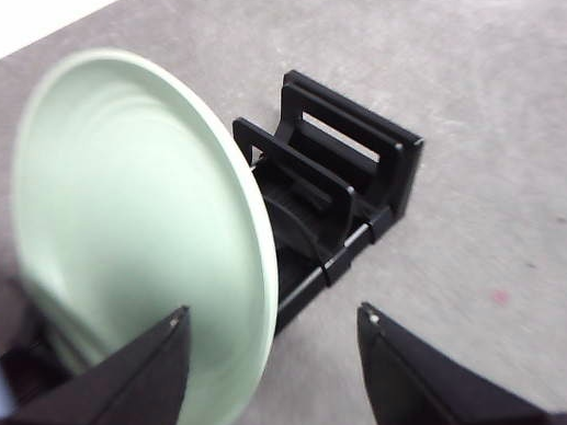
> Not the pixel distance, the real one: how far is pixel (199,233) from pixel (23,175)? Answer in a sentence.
Pixel (199,233) and pixel (23,175) are 0.118 m apart.
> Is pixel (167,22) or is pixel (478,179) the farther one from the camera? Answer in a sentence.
Ranking pixel (167,22) and pixel (478,179) by depth, the farther comes out as pixel (167,22).
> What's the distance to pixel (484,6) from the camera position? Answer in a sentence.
Pixel (484,6) lies at roughly 0.563 m from the camera.
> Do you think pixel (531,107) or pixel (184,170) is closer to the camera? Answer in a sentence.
In the comparison between pixel (531,107) and pixel (184,170), the closer to the camera is pixel (184,170).
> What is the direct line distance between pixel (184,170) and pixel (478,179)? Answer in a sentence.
The straight-line distance between pixel (184,170) and pixel (478,179) is 0.260 m.
